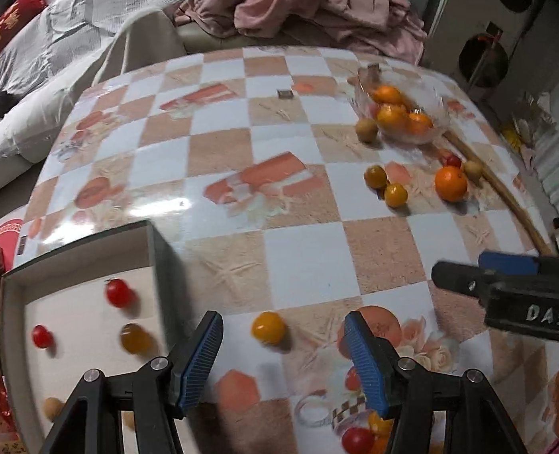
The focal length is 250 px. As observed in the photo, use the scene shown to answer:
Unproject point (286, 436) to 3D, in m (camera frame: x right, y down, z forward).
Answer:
(0.004, 0.142, 0.122)

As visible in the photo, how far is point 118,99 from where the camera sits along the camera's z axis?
11.55 inches

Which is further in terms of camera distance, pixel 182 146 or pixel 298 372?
pixel 182 146

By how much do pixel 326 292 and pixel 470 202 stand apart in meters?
0.211

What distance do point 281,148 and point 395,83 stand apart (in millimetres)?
204

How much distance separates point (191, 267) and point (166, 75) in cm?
33.1

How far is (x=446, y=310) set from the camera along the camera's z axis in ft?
0.546

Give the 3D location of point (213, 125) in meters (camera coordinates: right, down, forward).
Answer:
(-0.073, -0.115, 0.252)

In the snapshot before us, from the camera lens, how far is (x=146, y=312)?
0.157 m

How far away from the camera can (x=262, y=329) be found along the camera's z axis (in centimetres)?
14.3

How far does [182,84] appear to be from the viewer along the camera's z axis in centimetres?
30.1

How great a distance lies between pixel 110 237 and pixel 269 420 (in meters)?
0.177

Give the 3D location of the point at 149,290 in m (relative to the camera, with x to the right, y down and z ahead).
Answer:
(-0.101, 0.047, 0.165)

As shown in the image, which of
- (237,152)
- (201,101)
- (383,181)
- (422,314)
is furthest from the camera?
(201,101)

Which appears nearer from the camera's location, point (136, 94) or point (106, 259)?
point (106, 259)

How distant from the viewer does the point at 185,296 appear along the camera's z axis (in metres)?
0.167

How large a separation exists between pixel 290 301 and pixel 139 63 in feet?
3.069

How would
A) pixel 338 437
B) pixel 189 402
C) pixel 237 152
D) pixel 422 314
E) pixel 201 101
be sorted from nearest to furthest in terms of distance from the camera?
pixel 189 402 < pixel 338 437 < pixel 422 314 < pixel 237 152 < pixel 201 101

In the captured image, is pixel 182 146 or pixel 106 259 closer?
pixel 106 259

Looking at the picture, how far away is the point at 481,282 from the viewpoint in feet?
0.308

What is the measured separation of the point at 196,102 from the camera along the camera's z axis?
0.275 m

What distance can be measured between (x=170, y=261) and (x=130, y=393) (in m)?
0.131

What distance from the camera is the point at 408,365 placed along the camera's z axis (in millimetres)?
67
